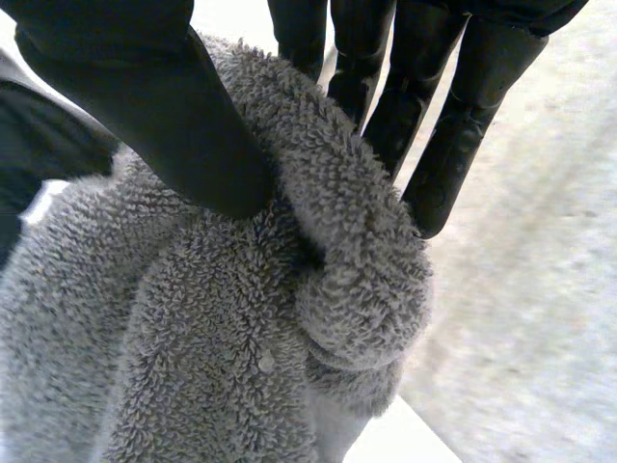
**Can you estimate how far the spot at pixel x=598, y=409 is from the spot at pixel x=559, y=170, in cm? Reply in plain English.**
It's about 35.0 centimetres.

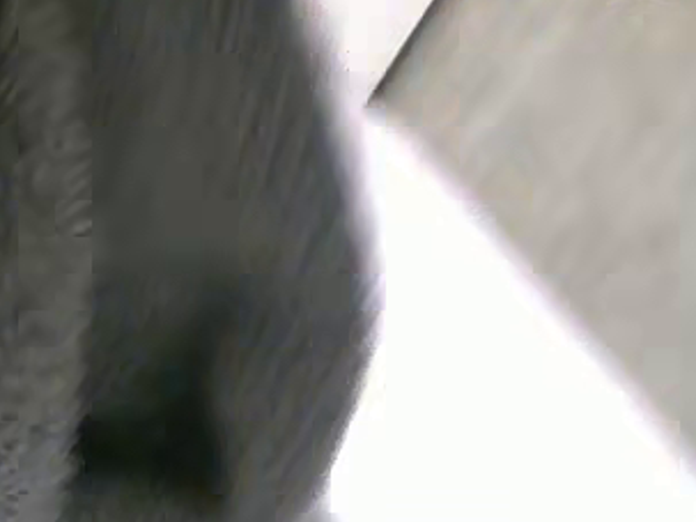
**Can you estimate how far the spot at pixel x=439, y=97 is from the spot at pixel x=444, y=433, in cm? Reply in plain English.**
It's about 48.2 centimetres.

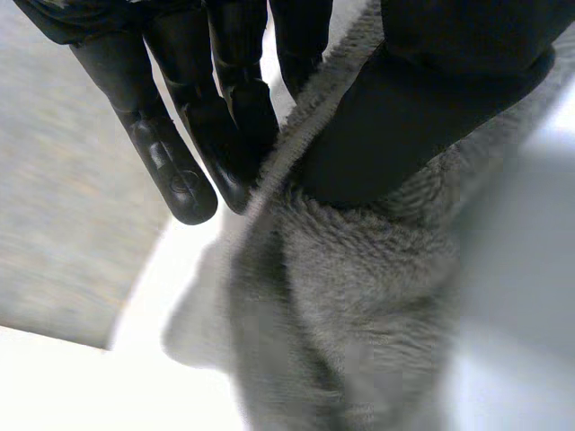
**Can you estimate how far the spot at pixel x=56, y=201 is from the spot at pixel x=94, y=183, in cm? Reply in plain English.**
It's about 6.4 centimetres.

